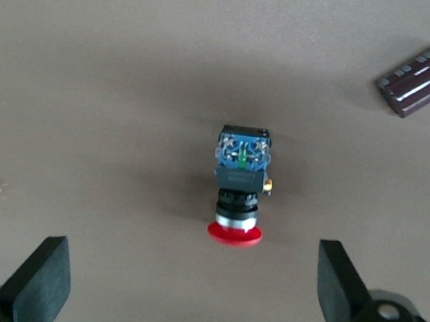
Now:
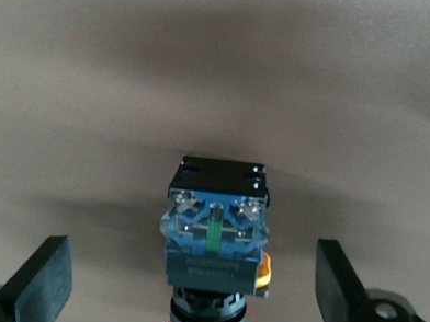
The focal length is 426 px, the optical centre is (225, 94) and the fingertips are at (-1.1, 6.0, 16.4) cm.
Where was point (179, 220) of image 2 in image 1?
[224, 151]
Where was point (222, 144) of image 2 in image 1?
[245, 117]
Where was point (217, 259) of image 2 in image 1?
[244, 171]
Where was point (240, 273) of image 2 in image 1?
[256, 179]
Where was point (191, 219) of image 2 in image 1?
[231, 150]
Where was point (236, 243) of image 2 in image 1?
[254, 163]
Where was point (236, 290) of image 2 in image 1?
[253, 191]
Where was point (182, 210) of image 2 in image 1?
[226, 145]
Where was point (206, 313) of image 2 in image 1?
[237, 203]
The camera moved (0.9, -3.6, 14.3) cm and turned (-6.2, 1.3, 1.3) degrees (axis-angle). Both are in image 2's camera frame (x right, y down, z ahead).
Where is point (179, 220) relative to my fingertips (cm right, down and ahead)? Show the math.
In image 1: (224, 151)
Lens distortion: small
With the camera's turn undone = (224, 151) rotated by (6.2, -1.3, -1.3) degrees = (215, 105)
Disparity in y = 105 − 220 = -115 px
Pixels from centre = 105 − 94 = 11 px
Depth = (focal length × move down − pixels from centre × move ahead) / disparity = (426 × (-3.6) − 11 × 14.3) / (-115) = (-1533.6 − 157.3) / (-115) = -1690.9 / (-115) = 14.7 cm
Right of the camera = (x − centre x) × depth / focal length = (179 − 225) × 14.7 / 426 = -1.6 cm
Down from the camera = (y − centre y) × depth / focal length = (220 − 94) × 14.7 / 426 = 4.3 cm
From the fingertips = (right, down, depth) − fingertips = (-1.6, 4.3, 14.7) − (-1.1, 6.0, 16.4) = (-0.5, -1.7, -1.7) cm
Between the fingers? maybe
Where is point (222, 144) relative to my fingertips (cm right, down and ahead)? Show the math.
In image 1: (245, 117)
Lens distortion: small
With the camera's turn undone = (245, 117) rotated by (6.2, -1.3, -1.3) degrees = (235, 71)
Disparity in y = 71 − 144 = -73 px
Pixels from centre = 71 − 94 = -23 px
Depth = (focal length × move down − pixels from centre × move ahead) / disparity = (426 × (-3.6) − (-23) × 14.3) / (-73) = (-1533.6 − (-328.9)) / (-73) = -1204.7 / (-73) = 16.5 cm
Right of the camera = (x − centre x) × depth / focal length = (222 − 225) × 16.5 / 426 = -0.1 cm
Down from the camera = (y − centre y) × depth / focal length = (144 − 94) × 16.5 / 426 = 1.9 cm
From the fingertips = (right, down, depth) − fingertips = (-0.1, 1.9, 16.5) − (-1.1, 6.0, 16.4) = (1.0, -4.1, 0.1) cm
Between the fingers? no
